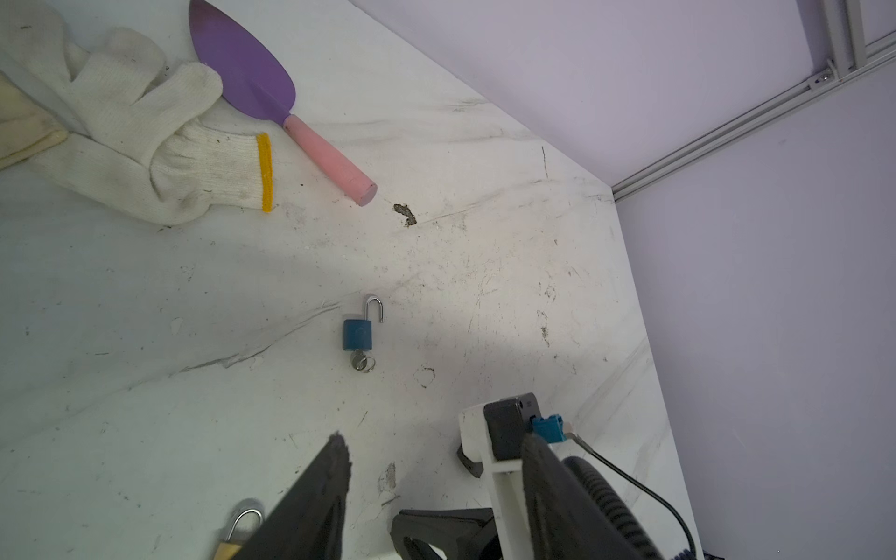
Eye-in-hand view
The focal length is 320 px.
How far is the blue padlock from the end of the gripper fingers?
19.8 centimeters

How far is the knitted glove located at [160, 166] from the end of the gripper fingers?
26.8 centimeters

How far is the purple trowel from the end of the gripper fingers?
33.8 centimeters

